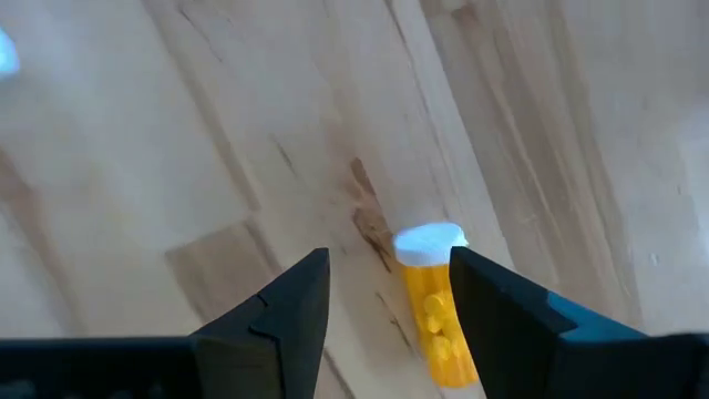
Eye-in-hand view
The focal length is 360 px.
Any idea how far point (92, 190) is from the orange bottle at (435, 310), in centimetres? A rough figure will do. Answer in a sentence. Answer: The Euclidean distance from point (92, 190) to the orange bottle at (435, 310) measures 14 cm.
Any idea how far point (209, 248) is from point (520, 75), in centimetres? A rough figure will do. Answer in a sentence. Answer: The Euclidean distance from point (209, 248) to point (520, 75) measures 14 cm.
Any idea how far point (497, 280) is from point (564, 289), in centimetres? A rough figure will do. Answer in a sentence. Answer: The Euclidean distance from point (497, 280) to point (564, 289) measures 11 cm.
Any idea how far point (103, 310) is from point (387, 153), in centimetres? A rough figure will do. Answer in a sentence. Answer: The Euclidean distance from point (103, 310) to point (387, 153) measures 13 cm.
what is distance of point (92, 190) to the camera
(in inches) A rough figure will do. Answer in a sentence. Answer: Point (92, 190) appears at a camera distance of 5 in.
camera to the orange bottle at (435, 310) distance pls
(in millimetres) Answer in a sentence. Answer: The z-distance from the camera to the orange bottle at (435, 310) is 144 mm.
